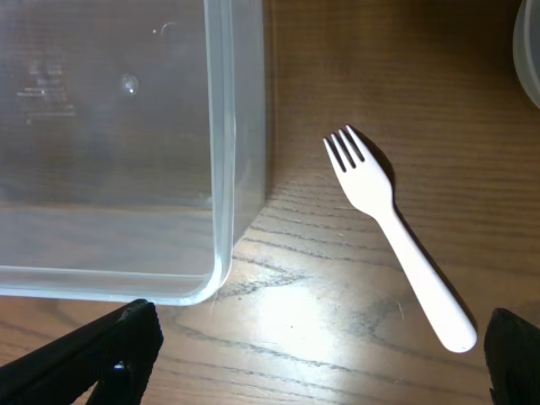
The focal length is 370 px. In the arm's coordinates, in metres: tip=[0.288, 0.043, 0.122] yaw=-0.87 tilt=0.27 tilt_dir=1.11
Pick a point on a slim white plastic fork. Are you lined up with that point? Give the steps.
Slim white plastic fork: at (363, 180)
Spot straight below the gripper: (342, 217)
Gap right in the picture ≈ 0.013 m
Gap up in the picture ≈ 0.025 m
Picture right, in the arm's axes = (cos(yaw), sin(yaw)) = (cos(-0.87), sin(-0.87)) = (0.645, -0.764)
Picture up, in the arm's axes = (-sin(yaw), cos(yaw)) = (0.764, 0.645)
Move = gap right × picture right + gap up × picture up = 0.013 × (0.645, -0.764) + 0.025 × (0.764, 0.645) = (0.027, 0.006) m
Goal = tip + move = (0.288, 0.043) + (0.027, 0.006) = (0.315, 0.049) m
Distance to move = √(0.027² + 0.006²) = 0.028 m
Lined up (within 0.02 m)? 0.028 ≥ 0.02, so no
